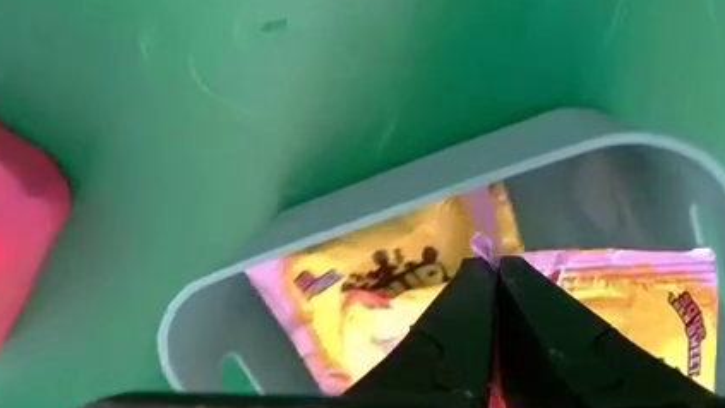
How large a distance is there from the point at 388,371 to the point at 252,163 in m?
0.146

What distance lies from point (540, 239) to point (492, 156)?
0.161 feet

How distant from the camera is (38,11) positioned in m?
0.188

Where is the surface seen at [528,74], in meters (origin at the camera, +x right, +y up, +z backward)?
(0.053, 0.041, -0.172)

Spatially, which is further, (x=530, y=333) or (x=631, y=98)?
(x=631, y=98)

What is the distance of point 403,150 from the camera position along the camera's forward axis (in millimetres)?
189

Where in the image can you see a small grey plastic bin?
(192, 324)

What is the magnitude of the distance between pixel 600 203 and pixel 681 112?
0.131 feet

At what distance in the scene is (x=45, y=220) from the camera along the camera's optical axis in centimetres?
19.8

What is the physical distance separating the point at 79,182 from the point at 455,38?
5.71 inches

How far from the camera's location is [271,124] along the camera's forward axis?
192 millimetres

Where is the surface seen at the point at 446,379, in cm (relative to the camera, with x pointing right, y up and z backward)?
(0.9, -1.9, -6.0)

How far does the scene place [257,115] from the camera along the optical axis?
19.2 cm

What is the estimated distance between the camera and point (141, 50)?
0.188 m

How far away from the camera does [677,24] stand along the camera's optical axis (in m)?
0.159

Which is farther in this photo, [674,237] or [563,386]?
[674,237]

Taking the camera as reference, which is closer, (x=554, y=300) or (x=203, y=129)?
(x=554, y=300)

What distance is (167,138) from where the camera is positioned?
20.0 cm
